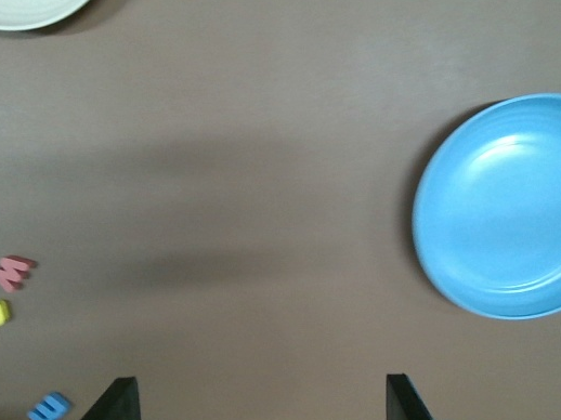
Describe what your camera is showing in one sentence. A grey-brown surface holds a blue dish on the right, part of a white round object at the top left, and small red, yellow and blue pieces at the lower left, with two dark gripper fingertips at the bottom edge.
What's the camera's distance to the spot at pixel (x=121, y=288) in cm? ~40.0 cm
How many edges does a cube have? A cube has 12 edges.
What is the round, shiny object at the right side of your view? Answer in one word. Plate
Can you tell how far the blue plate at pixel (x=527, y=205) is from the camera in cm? ~37.0 cm
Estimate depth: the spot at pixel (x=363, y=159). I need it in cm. ~37.0 cm
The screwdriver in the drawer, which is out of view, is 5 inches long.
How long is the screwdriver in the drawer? The screwdriver is 5 inches long.
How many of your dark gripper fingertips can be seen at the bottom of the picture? Two gripper fingertips can be seen.
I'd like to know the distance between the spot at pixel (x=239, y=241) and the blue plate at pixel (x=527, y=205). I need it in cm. ~26.3 cm
